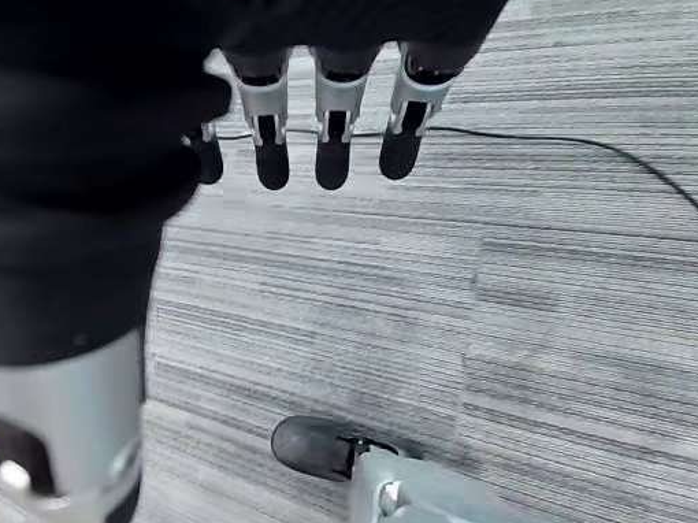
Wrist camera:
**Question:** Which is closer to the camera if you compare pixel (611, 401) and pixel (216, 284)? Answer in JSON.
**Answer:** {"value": "pixel (611, 401)"}

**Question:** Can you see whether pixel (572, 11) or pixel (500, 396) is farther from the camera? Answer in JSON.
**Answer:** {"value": "pixel (572, 11)"}

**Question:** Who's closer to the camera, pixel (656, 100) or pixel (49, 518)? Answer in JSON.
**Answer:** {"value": "pixel (49, 518)"}

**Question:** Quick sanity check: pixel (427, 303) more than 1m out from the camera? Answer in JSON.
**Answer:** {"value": false}

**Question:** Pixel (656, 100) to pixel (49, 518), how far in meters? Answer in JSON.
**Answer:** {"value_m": 0.669}

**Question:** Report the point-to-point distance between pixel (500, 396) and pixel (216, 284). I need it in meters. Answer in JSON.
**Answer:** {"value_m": 0.407}

